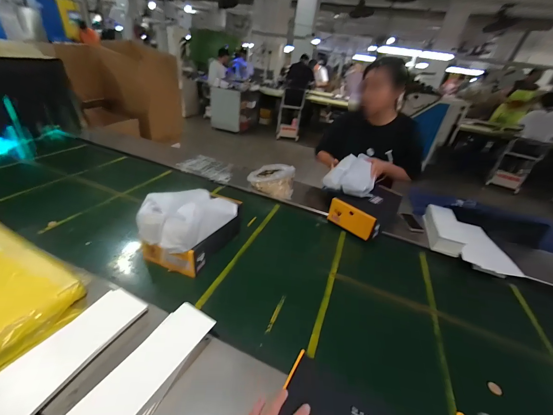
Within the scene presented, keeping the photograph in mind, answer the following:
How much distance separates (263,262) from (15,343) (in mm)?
646

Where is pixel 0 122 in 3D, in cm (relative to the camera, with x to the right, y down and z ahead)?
(-178.9, -55.4, 158.5)

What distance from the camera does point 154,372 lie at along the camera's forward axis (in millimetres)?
518

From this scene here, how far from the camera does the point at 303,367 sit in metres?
0.725

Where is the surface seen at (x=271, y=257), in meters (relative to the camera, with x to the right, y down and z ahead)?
(-0.019, 0.182, 0.886)

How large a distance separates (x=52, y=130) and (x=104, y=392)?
211.0 centimetres

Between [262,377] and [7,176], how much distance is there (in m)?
1.711

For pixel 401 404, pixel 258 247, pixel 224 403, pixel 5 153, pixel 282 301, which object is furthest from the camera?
pixel 5 153

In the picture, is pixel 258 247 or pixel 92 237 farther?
pixel 92 237

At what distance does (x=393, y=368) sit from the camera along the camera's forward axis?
21.94 inches

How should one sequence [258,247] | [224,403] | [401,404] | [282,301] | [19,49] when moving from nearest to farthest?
[401,404] < [224,403] < [282,301] < [258,247] < [19,49]

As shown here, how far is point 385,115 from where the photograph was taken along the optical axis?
1.194m

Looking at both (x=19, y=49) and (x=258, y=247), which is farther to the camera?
(x=19, y=49)

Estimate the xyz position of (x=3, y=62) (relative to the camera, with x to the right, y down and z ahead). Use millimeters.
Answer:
(-1640, -871, 1470)

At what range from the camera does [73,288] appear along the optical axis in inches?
25.77

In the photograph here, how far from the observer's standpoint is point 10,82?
5.115 ft

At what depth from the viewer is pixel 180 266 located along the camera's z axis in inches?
32.66

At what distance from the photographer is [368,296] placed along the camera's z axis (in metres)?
0.643

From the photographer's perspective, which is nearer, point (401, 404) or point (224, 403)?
point (401, 404)

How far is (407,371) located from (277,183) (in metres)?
0.990

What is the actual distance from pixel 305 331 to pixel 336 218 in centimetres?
58.1

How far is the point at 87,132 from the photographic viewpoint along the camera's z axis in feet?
6.654

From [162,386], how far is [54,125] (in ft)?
7.196
